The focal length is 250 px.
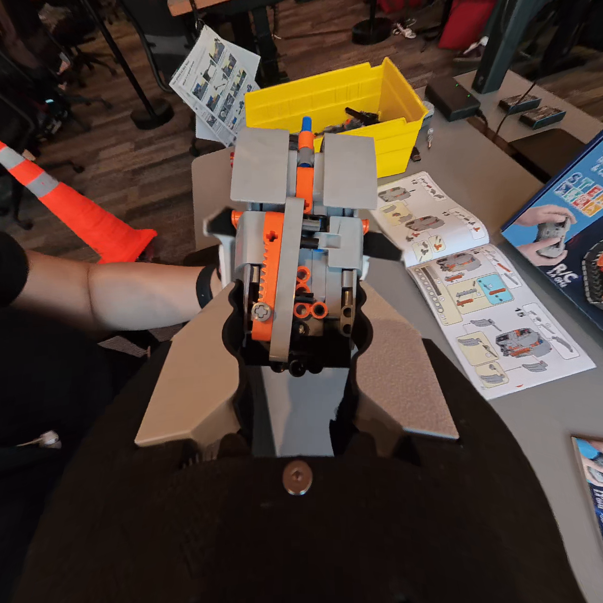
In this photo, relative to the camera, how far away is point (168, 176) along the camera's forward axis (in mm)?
1862

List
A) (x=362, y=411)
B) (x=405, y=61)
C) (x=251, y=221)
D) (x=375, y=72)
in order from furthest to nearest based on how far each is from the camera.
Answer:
(x=405, y=61)
(x=375, y=72)
(x=251, y=221)
(x=362, y=411)

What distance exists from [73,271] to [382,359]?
0.41 meters

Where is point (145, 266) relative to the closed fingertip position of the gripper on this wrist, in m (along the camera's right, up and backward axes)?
(-0.212, 0.035, -0.193)

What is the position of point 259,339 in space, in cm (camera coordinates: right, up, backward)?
(-1.8, -1.6, -10.9)

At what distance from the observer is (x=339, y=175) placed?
0.11 meters

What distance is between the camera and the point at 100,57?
11.061 feet

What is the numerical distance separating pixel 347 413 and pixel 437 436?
24.4 cm

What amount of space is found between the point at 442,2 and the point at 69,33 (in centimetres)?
401.2

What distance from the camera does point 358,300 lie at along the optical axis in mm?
119

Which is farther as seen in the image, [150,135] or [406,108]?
[150,135]

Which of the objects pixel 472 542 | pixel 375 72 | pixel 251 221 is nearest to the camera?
pixel 472 542

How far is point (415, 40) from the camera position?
2305 millimetres

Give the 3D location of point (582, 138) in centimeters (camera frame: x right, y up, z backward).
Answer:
(48.5, 28.1, -43.7)

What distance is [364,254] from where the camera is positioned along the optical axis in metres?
0.16

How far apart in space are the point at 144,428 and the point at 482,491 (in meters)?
0.08

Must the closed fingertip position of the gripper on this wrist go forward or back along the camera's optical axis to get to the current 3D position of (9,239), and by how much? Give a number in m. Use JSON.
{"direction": "forward", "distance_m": 0.131}

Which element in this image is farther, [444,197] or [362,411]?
[444,197]

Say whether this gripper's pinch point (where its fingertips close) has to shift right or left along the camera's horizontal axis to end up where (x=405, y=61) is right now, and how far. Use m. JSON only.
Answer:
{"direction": "right", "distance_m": 0.883}

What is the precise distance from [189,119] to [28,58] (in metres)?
1.29

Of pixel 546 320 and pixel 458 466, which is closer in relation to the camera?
pixel 458 466

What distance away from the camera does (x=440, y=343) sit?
30.9cm

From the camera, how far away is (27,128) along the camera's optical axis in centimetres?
172.7

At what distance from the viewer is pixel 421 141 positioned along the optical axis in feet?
1.64

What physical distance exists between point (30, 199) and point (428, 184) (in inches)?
113.36

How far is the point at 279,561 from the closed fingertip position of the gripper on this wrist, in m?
0.12

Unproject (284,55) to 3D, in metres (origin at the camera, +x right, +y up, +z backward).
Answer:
(-0.176, 2.534, -2.605)
